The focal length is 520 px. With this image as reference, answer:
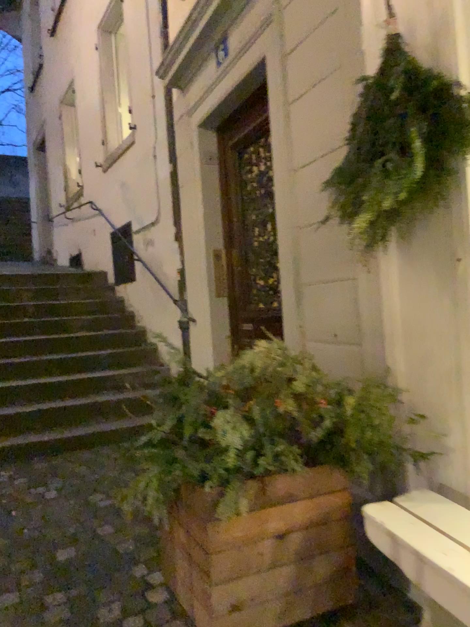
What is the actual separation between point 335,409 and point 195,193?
241 centimetres

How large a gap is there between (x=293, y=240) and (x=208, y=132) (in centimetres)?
154

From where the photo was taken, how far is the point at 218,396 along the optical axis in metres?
1.64

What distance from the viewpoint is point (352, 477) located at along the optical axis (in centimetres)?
187

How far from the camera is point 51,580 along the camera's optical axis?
2098 mm

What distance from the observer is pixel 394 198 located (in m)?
1.56

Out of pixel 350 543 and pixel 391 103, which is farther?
pixel 350 543

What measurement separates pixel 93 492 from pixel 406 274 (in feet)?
6.82

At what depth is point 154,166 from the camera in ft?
14.6

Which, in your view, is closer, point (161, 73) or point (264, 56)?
point (264, 56)

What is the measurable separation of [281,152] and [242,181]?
0.84 meters

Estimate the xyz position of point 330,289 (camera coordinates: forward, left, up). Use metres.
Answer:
(2.22, -0.41, 0.07)

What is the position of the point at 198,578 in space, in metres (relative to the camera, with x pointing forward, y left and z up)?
(1.58, 0.11, -0.82)

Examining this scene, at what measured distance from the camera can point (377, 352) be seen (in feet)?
6.43

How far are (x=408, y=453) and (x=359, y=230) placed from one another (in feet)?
2.53

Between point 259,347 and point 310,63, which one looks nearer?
point 259,347

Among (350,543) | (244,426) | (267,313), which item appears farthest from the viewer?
(267,313)

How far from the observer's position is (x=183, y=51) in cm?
334

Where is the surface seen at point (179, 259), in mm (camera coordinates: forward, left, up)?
(4012, 424, 361)

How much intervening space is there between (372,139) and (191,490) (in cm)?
128

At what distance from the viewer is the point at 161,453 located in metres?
1.67

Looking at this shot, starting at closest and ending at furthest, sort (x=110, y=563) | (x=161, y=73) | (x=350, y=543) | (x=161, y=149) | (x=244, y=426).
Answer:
(x=244, y=426)
(x=350, y=543)
(x=110, y=563)
(x=161, y=73)
(x=161, y=149)

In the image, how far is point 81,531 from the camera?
247 cm
